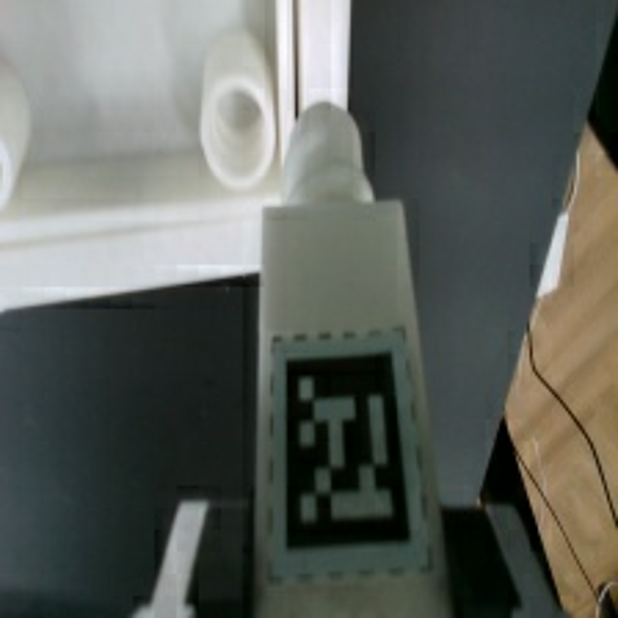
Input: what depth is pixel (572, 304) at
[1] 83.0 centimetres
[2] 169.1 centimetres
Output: [2] 169.1 centimetres
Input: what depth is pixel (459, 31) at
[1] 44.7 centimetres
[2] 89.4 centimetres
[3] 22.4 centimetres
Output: [3] 22.4 centimetres
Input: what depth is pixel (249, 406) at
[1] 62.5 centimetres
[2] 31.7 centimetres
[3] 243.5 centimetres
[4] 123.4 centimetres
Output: [2] 31.7 centimetres
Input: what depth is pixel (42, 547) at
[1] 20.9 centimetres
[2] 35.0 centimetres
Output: [2] 35.0 centimetres
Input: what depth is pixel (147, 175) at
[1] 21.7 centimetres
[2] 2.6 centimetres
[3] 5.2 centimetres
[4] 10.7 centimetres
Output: [1] 21.7 centimetres
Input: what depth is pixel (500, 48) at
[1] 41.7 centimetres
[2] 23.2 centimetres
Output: [2] 23.2 centimetres
